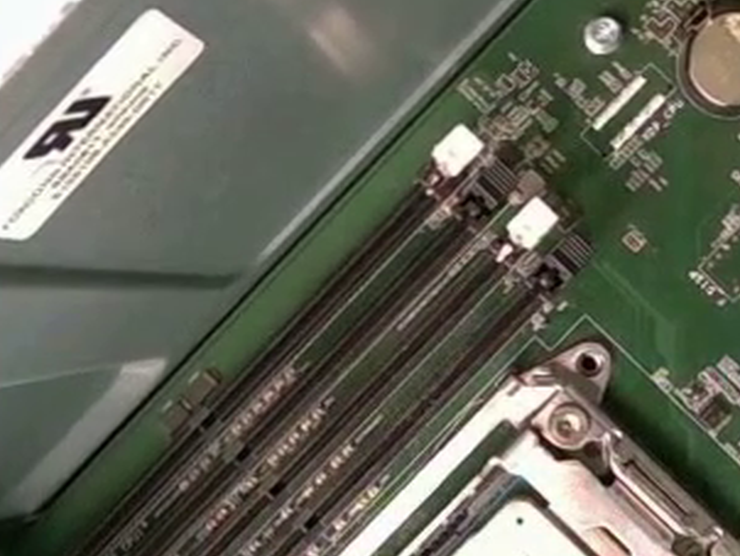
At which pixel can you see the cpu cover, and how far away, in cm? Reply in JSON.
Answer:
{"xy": [618, 508], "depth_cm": 19.3}

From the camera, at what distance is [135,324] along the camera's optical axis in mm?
174

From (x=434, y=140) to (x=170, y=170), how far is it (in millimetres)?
85

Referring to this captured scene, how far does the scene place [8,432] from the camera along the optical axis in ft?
0.561

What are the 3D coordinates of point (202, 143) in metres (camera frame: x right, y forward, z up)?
(-0.022, 0.132, 0.018)

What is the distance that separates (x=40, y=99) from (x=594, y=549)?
146 millimetres

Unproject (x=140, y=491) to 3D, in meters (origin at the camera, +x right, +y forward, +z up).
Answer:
(-0.049, 0.215, -0.046)

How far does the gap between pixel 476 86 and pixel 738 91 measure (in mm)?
54

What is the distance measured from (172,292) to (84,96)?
79 millimetres

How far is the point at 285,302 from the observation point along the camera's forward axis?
0.690 ft

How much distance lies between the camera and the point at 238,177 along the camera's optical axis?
15.6 cm

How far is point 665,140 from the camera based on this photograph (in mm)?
199

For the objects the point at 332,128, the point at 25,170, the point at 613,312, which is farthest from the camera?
the point at 613,312

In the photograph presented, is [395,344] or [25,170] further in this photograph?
[395,344]

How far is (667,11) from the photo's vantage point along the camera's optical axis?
19.9 centimetres

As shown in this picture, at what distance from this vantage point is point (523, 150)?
0.670 ft

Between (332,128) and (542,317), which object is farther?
(542,317)

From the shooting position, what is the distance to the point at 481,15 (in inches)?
7.74
